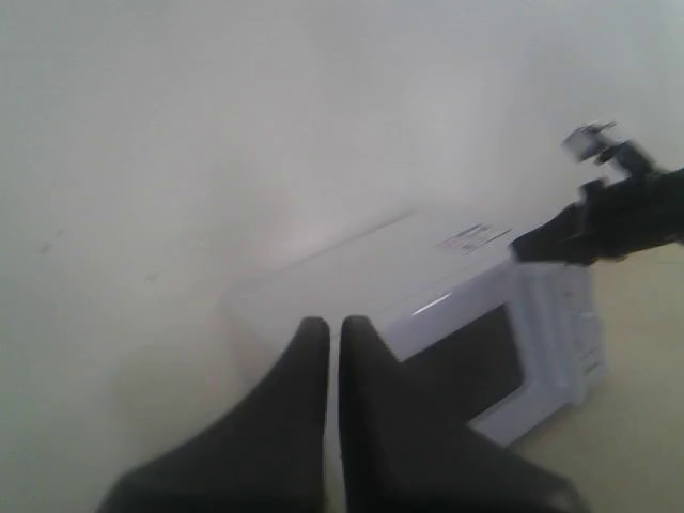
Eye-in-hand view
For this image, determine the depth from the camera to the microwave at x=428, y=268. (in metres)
0.683 metres
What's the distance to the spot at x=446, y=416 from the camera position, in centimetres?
7.5 centimetres
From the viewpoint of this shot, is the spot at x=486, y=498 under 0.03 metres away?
nope
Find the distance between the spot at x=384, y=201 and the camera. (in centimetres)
91.1 centimetres
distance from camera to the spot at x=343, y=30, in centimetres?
82.7 centimetres
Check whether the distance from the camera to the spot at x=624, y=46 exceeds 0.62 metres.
yep
